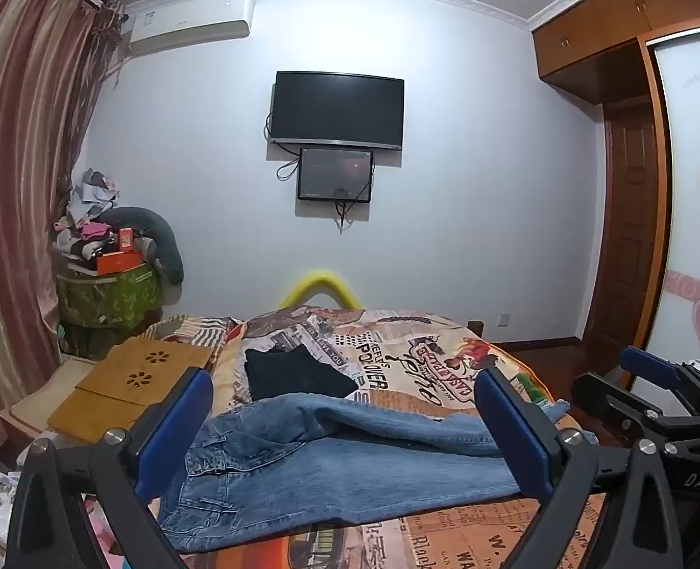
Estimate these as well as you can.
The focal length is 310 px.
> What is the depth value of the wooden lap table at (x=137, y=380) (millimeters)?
It's about 678 mm away.
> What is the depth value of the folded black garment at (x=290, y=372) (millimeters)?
It's about 766 mm away.
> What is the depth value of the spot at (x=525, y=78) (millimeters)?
It's about 1604 mm away.
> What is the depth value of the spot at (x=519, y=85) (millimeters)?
It's about 1617 mm away.
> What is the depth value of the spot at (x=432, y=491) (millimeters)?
It's about 326 mm away.
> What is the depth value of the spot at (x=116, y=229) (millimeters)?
It's about 1331 mm away.
